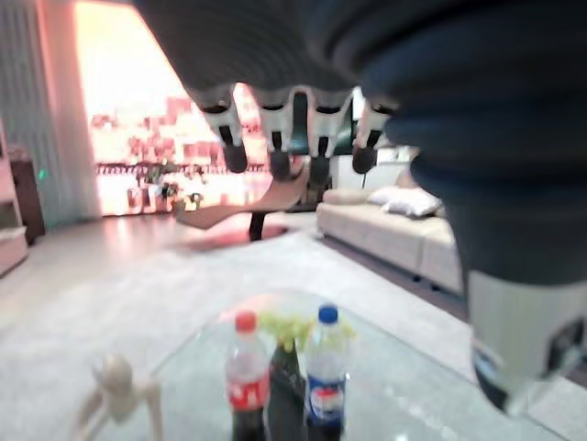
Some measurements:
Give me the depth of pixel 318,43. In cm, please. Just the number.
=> 6.2
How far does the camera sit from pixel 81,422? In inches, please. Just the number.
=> 12.0
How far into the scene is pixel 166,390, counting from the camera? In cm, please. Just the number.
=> 52.9
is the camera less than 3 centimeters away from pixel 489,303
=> no
